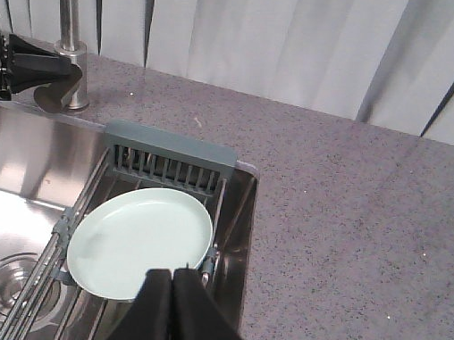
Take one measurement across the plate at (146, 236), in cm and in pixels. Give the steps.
True size ≈ 18.0 cm
Edges: (71, 273), (204, 208)
Size in pixels = √((204 - 71)² + (273 - 208)²) = 148 px
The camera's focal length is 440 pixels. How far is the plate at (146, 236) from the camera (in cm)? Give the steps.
Depth = focal length × true size / size in pixels = 440 × 18.0 / 148 = 53.5 cm
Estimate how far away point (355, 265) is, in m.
0.520
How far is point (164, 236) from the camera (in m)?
0.562
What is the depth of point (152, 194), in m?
0.604
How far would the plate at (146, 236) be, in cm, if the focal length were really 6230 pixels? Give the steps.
Depth = focal length × true size / size in pixels = 6230 × 18.0 / 148 = 757.7 cm
